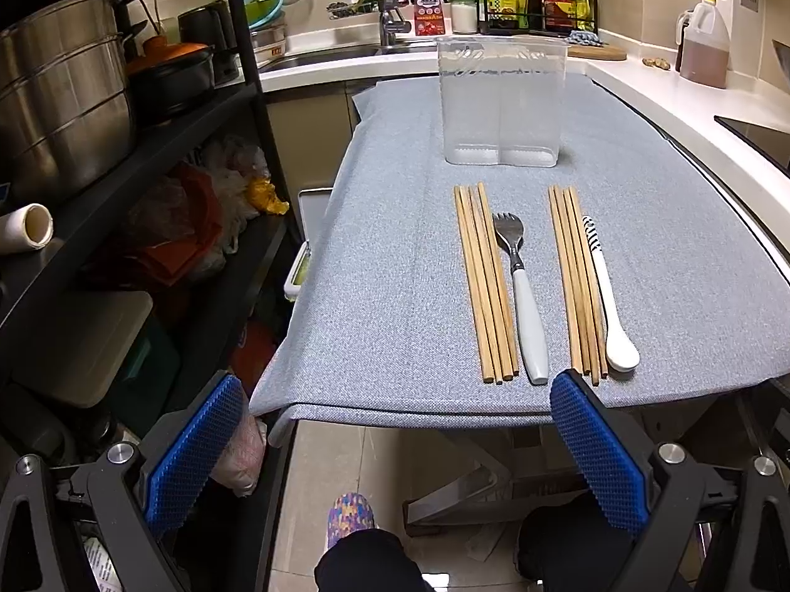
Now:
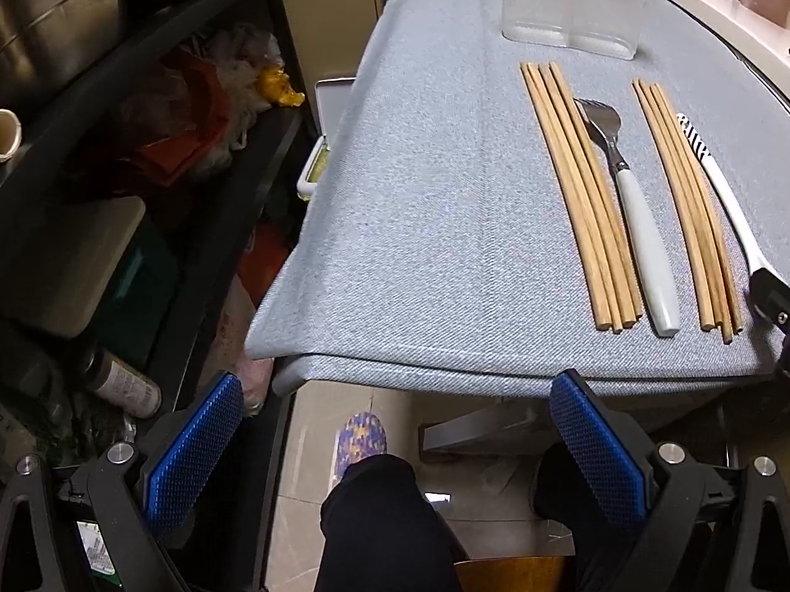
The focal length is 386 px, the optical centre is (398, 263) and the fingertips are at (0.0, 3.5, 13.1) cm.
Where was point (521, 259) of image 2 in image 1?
[433, 340]
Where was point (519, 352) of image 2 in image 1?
[426, 397]
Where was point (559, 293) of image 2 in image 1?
[458, 361]
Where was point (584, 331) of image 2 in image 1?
[474, 384]
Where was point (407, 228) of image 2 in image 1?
[358, 324]
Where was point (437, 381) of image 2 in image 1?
[374, 417]
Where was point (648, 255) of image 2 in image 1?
[528, 331]
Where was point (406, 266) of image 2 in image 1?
[356, 348]
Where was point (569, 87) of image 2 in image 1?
[490, 204]
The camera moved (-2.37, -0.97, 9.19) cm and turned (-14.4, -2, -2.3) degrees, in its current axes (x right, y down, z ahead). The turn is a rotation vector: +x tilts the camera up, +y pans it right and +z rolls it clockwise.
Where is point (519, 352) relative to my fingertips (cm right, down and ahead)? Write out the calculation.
Same point in image 1: (426, 397)
Lens distortion: small
Corrected for the turn = (426, 397) rotated by (14.4, 2, 2.3) degrees = (435, 296)
Shift in x = 435 - 519 = -84 px
Pixels from centre = 435 - 398 = 37 px
Depth = (focal length * move right - pixels from centre * move ahead) / shift = (386 * (-2.37) - 37 * 9.19) / (-84) = (-914.82 - 340.03) / (-84) = -1254.85 / (-84) = 14.9 cm
Right of the camera ≈ 5.0 cm
Down from the camera ≈ 3.6 cm
Offset = (right, down, depth) - fingertips = (5.0, 3.6, 14.9) - (0.0, 3.5, 13.1) = (5.0, 0.1, 1.8) cm
If I closed now, would that point be between the fingertips? no
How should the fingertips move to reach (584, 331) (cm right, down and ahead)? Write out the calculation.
Same point in image 1: (474, 384)
Lens distortion: too large to triangulate
Estimated depth ≈ 14.4 cm
Right of the camera ≈ 7.7 cm
Down from the camera ≈ 2.8 cm
Offset = (right, down, depth) - fingertips = (7.7, 2.8, 14.4) - (0.0, 3.5, 13.1) = (7.7, -0.7, 1.3) cm
If I closed now, would that point be between the fingertips? no
